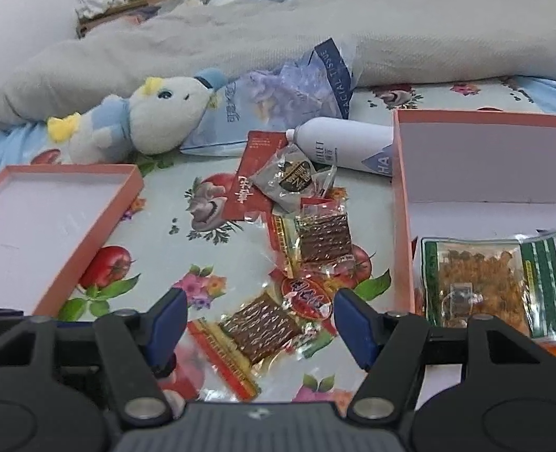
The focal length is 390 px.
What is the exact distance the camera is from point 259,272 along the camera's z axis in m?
0.39

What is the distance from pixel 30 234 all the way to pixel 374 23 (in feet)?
2.21

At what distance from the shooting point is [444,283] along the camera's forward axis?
11.39 inches

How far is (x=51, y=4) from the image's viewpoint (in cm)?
135.9

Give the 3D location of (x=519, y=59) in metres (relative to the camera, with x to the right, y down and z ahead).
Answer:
(0.438, -0.290, 0.553)

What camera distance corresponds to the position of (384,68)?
591 mm

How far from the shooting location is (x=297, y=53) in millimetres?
582

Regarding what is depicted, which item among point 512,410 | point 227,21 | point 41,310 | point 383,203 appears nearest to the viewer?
point 512,410

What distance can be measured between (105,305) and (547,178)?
49.9cm

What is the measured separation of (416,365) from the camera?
0.07 m

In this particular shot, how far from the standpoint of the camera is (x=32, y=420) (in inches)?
1.84

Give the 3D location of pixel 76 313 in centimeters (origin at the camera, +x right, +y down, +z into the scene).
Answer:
(-21.1, 9.5, 36.5)

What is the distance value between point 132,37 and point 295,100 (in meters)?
0.46

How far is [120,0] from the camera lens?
1.53 meters

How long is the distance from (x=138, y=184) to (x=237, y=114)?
16.8 cm

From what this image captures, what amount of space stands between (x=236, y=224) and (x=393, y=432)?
0.39 m

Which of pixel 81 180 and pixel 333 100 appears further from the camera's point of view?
pixel 81 180

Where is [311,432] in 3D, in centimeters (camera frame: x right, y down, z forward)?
(0.5, 3.1, 5.3)

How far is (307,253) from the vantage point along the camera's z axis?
38.1cm

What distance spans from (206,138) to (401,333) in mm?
480

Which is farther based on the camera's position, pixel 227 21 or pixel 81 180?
pixel 227 21

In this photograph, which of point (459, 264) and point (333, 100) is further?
point (333, 100)

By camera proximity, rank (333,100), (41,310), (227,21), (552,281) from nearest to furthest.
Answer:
(552,281) → (41,310) → (333,100) → (227,21)
